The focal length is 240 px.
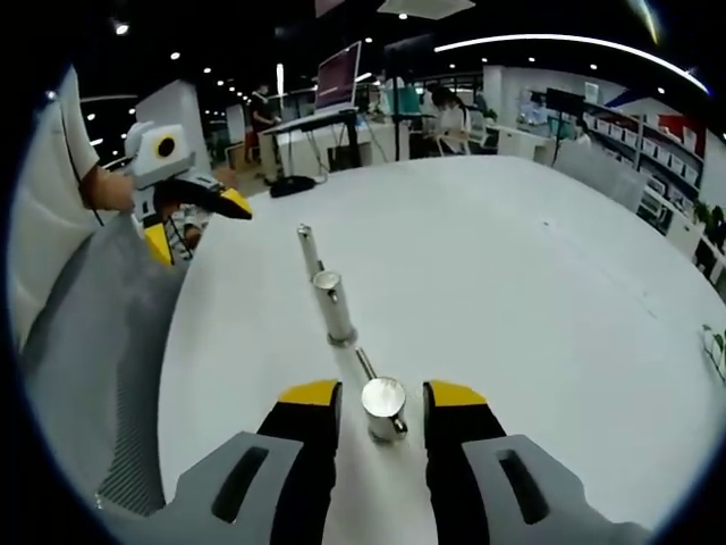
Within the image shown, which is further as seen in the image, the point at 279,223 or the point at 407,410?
the point at 279,223

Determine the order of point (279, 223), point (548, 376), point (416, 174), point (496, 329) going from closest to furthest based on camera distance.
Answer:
point (548, 376)
point (496, 329)
point (279, 223)
point (416, 174)

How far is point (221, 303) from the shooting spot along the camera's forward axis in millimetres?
238

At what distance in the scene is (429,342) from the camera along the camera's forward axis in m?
0.188

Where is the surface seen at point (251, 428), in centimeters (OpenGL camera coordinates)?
(-9.1, -11.1, -13.3)

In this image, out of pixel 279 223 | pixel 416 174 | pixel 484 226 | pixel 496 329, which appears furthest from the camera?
pixel 416 174

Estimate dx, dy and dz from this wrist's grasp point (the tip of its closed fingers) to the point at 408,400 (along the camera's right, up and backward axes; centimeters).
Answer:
(1.9, -2.4, -2.6)

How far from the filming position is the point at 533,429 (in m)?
0.116

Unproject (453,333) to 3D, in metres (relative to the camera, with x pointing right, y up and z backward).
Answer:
(0.066, -0.048, -0.193)

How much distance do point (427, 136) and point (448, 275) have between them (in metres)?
2.327

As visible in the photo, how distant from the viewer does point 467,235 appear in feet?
1.031

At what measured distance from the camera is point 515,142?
2.514 m

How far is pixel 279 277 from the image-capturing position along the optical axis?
268mm

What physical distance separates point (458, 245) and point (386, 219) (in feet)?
0.403

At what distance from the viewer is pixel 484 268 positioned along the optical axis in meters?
0.256

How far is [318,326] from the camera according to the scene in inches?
8.25

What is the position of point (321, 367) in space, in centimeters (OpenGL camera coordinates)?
(-4.2, -7.1, -17.6)

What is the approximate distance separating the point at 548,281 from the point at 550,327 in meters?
0.075

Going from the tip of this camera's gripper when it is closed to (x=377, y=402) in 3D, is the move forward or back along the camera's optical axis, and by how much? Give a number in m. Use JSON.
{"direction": "back", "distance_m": 0.030}

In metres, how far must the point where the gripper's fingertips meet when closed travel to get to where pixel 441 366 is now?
0.065

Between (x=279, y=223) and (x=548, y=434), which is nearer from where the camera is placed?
(x=548, y=434)

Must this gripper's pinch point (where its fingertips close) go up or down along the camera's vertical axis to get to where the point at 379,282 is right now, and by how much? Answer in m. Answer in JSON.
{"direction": "up", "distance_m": 0.056}

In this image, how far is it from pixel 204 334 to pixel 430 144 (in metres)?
2.441

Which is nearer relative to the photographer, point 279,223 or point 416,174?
point 279,223

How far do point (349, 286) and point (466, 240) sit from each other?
0.560 feet

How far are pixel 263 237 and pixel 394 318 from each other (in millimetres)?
259

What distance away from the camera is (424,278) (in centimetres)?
25.0
